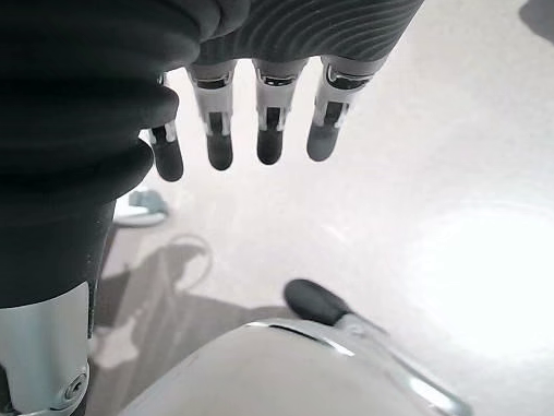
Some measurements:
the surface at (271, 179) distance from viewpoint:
65.2 centimeters.
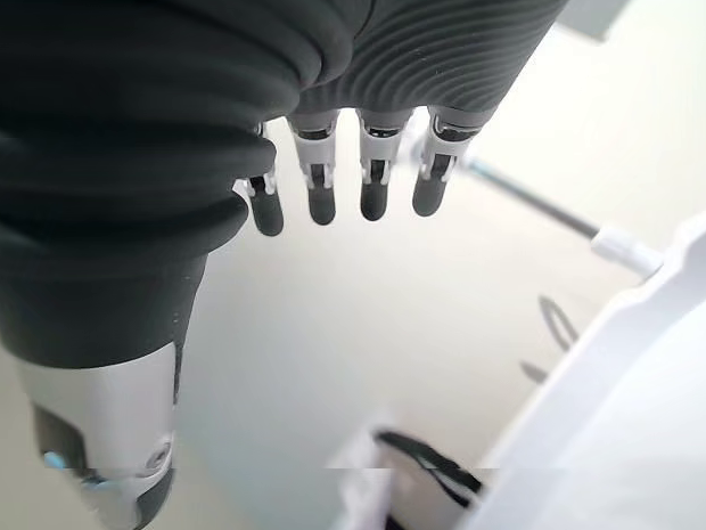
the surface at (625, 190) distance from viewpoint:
52.5 centimeters.
